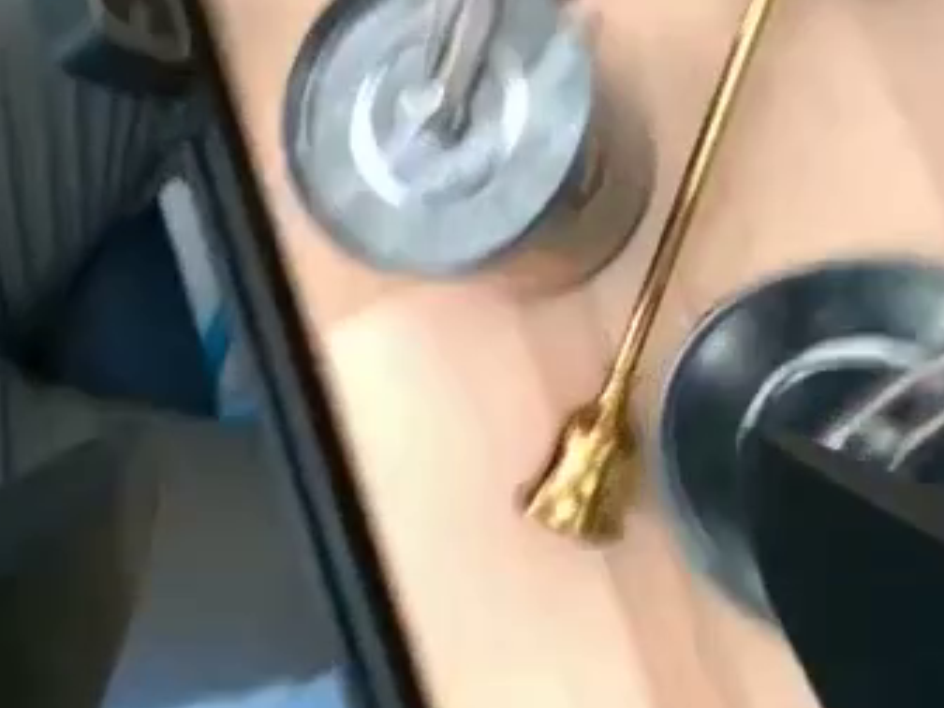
Prompt: To get the tool pointing straight at the gold candlestick @ 700,175, which way do I go and by how much, in cm? Use a full sentence.
Response: Lining up the fingers on the gold candlestick @ 700,175 means moving them 7.6 centimetres right and 0.4 centimetres up.

Prompt: how much further forward from fingertips to the gold candlestick @ 700,175
Report lengths in cm. Use a full sentence.
Response: To be level with the gold candlestick @ 700,175, the gripper must still advance 14.3 centimetres.

